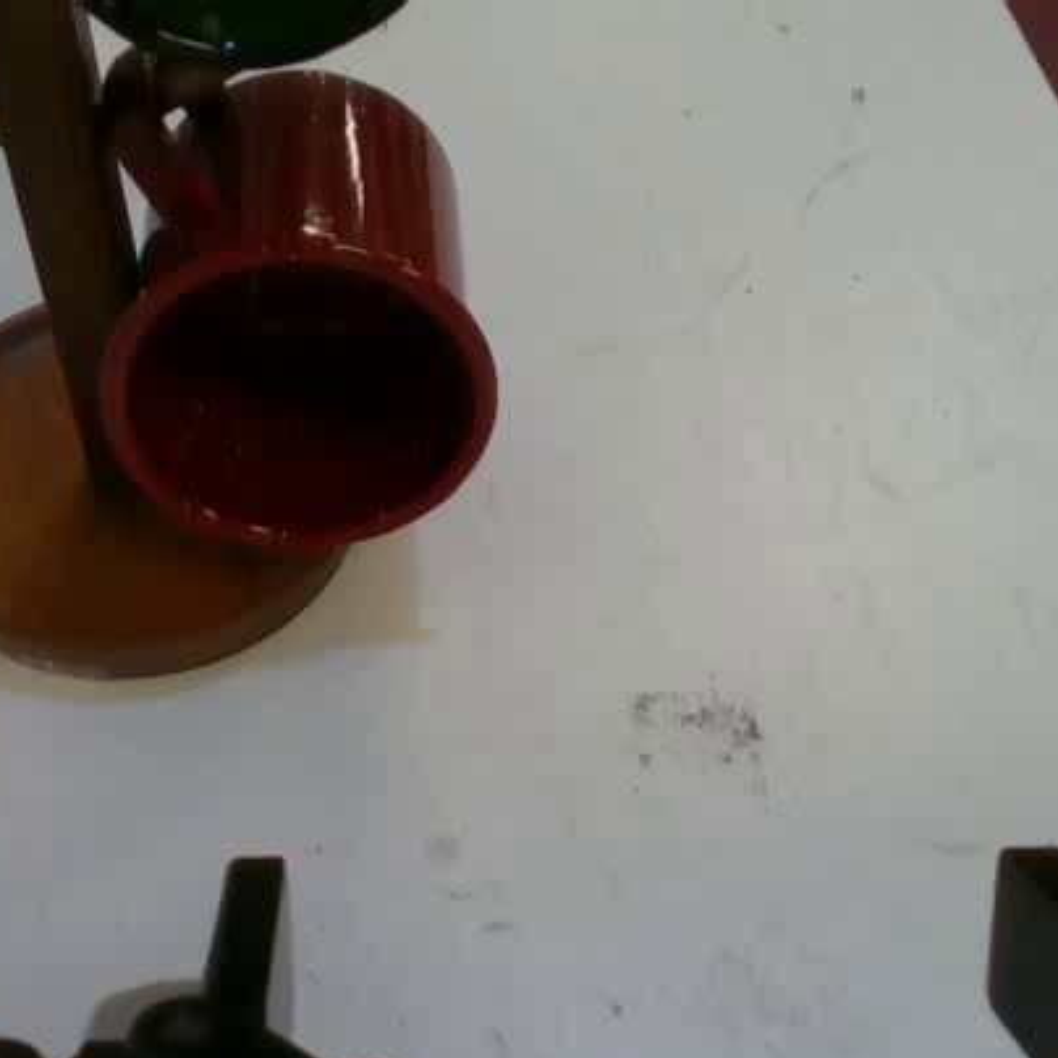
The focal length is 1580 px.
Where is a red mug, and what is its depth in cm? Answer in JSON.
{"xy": [297, 373], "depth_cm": 47.0}
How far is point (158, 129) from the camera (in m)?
0.37
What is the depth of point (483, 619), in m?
0.46
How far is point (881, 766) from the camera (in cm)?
42.6
